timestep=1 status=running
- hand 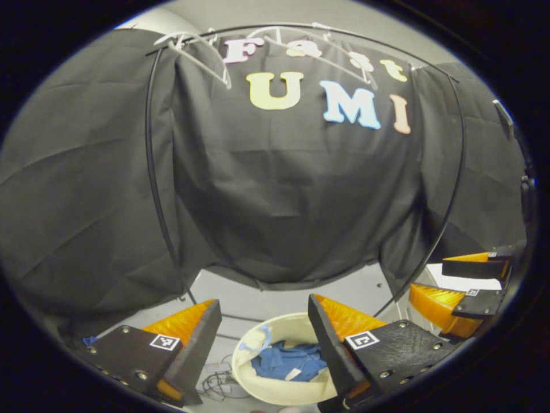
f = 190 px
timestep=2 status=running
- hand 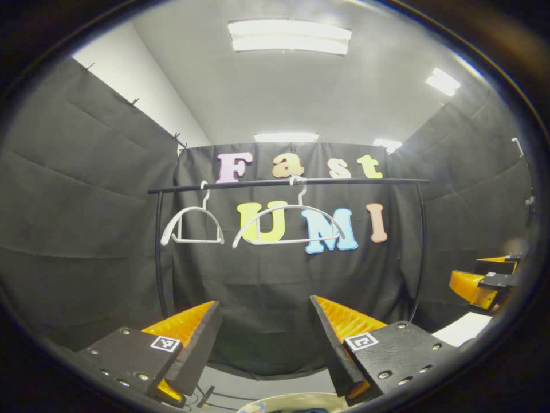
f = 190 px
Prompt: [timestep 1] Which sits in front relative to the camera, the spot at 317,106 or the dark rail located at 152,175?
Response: the dark rail located at 152,175

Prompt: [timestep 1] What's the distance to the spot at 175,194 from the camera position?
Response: approx. 97.4 cm

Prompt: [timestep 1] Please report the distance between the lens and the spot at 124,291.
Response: approx. 77.1 cm

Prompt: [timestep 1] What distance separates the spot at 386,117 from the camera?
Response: approx. 77.1 cm

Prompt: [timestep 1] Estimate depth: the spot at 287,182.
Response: approx. 92.1 cm

